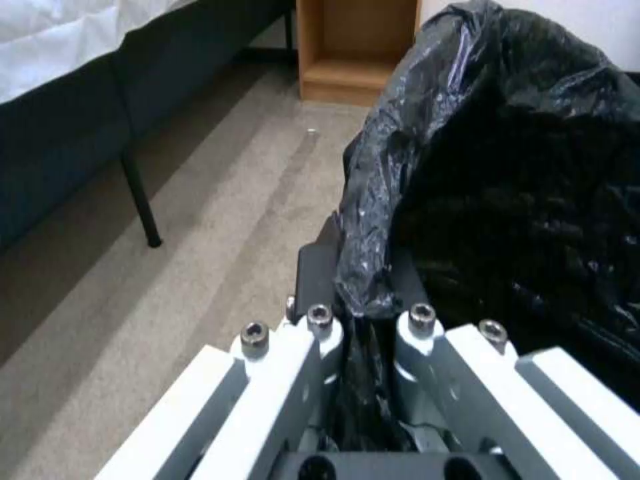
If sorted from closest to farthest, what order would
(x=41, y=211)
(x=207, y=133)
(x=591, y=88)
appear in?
1. (x=591, y=88)
2. (x=41, y=211)
3. (x=207, y=133)

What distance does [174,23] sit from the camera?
2.170ft

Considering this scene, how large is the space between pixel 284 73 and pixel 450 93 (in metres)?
1.41

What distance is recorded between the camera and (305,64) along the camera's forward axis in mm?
1190

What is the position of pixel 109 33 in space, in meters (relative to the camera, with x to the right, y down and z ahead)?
(-0.305, -0.221, 0.468)

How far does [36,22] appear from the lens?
0.38 m

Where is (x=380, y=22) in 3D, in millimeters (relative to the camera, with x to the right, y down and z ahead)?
(247, -656, 1322)

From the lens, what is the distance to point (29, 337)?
1.871 feet

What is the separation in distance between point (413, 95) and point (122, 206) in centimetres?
88.1

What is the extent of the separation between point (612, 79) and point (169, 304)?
648 mm

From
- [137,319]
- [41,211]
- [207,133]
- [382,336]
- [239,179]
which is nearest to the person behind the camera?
[382,336]

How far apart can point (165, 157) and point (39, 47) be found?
59.3 centimetres

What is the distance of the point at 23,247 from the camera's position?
71.7cm

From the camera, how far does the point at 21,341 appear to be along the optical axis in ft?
1.85

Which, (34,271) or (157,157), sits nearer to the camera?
(34,271)

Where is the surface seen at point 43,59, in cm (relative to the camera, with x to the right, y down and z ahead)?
(-33.8, -16.3, 39.4)

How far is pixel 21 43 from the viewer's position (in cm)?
37.0

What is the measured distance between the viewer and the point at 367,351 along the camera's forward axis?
3.69 inches

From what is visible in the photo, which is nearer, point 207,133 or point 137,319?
point 137,319

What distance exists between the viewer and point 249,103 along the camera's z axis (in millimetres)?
1220

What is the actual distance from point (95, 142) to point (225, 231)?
291 millimetres

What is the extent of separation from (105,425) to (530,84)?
1.919 ft

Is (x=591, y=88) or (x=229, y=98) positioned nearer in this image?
(x=591, y=88)
